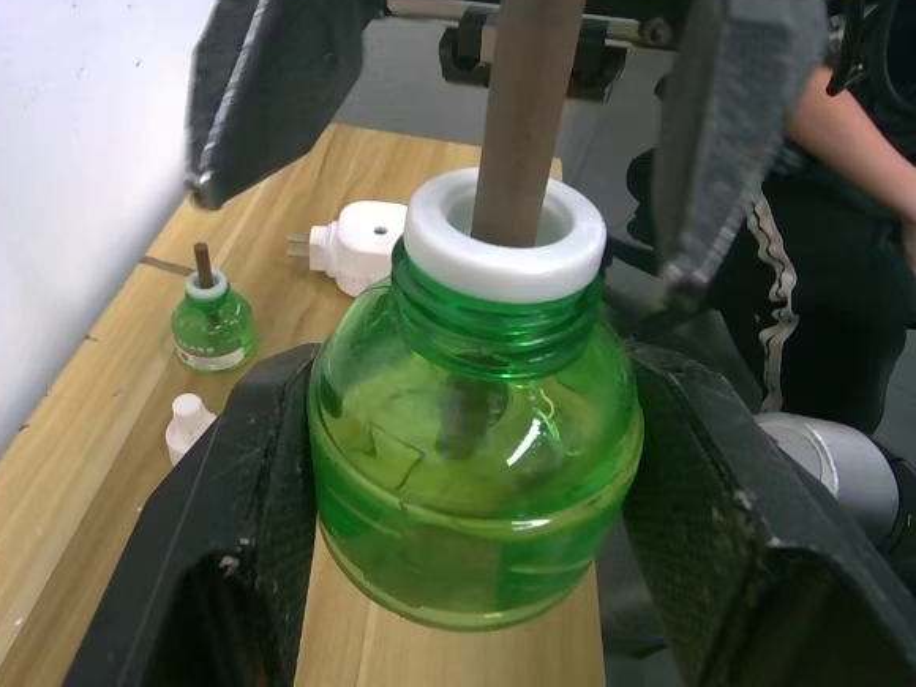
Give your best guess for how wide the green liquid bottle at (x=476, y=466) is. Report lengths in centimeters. ~3.9 cm
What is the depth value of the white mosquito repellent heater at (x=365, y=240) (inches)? ~14.2 in
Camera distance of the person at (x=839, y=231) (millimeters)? ~874 mm
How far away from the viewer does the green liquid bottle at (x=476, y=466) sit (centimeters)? ~6.8 cm
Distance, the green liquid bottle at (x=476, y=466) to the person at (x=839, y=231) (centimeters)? ~101.5 cm
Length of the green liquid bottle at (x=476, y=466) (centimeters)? ~5.7 cm
